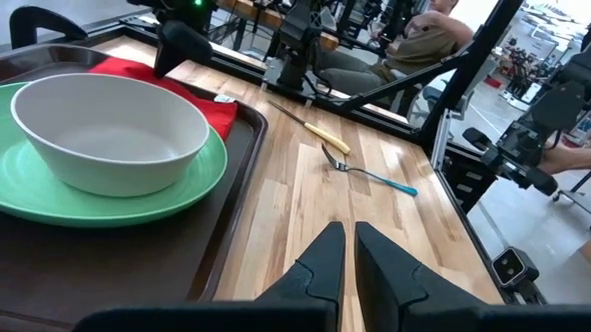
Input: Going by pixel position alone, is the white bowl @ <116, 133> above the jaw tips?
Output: Yes
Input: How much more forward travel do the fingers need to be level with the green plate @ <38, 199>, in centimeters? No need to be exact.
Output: 17 cm
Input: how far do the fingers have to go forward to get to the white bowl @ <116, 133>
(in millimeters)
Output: 285 mm
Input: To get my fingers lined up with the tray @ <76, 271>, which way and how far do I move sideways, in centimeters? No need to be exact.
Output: 21 cm left
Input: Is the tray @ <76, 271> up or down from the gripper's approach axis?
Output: Down
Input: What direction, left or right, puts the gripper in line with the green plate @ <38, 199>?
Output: Left
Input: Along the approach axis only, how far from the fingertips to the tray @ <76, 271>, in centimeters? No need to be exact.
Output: 12 cm
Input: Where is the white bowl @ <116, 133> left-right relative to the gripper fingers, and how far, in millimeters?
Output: 258 mm left
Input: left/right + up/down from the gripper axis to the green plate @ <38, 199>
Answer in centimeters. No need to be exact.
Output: 27 cm left; 6 cm down
